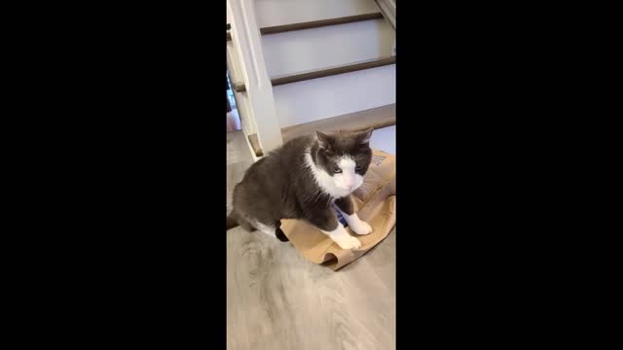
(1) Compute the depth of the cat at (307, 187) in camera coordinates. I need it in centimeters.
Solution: approx. 86.8 cm
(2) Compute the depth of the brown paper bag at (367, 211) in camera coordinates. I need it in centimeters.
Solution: approx. 100.3 cm
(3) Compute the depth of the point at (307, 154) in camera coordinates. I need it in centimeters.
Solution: approx. 88.7 cm
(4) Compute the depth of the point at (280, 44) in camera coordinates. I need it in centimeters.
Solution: approx. 115.7 cm
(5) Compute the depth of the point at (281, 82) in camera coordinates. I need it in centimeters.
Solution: approx. 109.0 cm
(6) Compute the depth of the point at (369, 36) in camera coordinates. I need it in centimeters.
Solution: approx. 125.4 cm
